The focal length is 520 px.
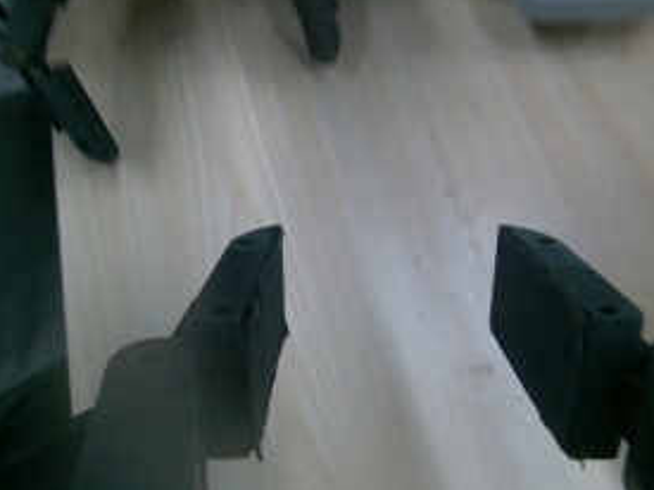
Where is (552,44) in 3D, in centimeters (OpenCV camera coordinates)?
(9.6, -8.5, 21.4)

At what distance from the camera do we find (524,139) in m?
0.20

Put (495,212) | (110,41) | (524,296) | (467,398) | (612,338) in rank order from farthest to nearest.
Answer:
(110,41), (495,212), (467,398), (524,296), (612,338)

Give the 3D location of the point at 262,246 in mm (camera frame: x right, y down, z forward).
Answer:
(-12, 0, 95)

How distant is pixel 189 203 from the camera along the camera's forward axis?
0.20m

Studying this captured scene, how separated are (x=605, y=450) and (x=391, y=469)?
10.0 centimetres

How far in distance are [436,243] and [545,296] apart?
0.11 metres

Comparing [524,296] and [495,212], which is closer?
[524,296]

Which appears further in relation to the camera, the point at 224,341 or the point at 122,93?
the point at 122,93

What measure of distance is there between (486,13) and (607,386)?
196 millimetres

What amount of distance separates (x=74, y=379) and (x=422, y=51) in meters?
0.19

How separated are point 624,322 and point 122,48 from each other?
234 mm

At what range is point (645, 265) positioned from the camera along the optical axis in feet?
0.58

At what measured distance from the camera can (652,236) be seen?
7.14 inches

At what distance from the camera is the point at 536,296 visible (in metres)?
0.09

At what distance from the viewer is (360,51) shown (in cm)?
22.2

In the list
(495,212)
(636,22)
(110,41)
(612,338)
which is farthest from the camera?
(110,41)

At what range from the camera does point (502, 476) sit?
0.16m

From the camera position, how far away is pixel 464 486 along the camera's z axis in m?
0.16

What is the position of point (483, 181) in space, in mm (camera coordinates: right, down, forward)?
(60, -24, 195)

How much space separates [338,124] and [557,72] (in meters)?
0.09

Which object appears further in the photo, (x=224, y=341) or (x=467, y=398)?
(x=467, y=398)

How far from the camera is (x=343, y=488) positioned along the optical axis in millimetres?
164
